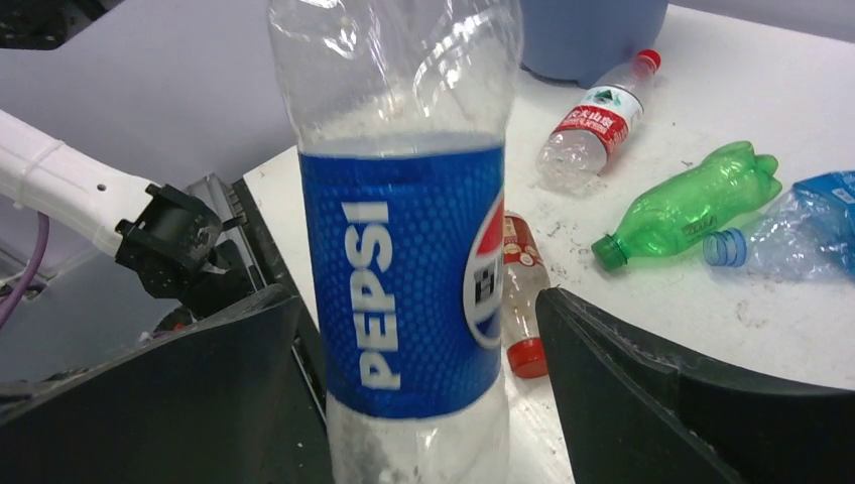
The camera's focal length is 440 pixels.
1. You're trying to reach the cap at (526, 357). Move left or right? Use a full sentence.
To line up with the cap at (526, 357), the gripper must shift right.
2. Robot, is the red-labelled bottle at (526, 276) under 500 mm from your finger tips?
Yes.
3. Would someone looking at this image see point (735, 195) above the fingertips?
Yes.
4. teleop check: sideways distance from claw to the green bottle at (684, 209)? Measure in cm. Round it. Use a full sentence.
For the fingers to line up with the green bottle at (684, 209), the hand should shift 22 cm right.
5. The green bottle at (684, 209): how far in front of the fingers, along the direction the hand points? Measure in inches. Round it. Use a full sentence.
Measured along the approach axis, the fingertips are short of the green bottle at (684, 209) by 7 in.
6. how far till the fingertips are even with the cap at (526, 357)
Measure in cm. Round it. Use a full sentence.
In the pointing direction, the distance still to close between the jaws and the cap at (526, 357) is 6 cm.
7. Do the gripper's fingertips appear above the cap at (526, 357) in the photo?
Yes.
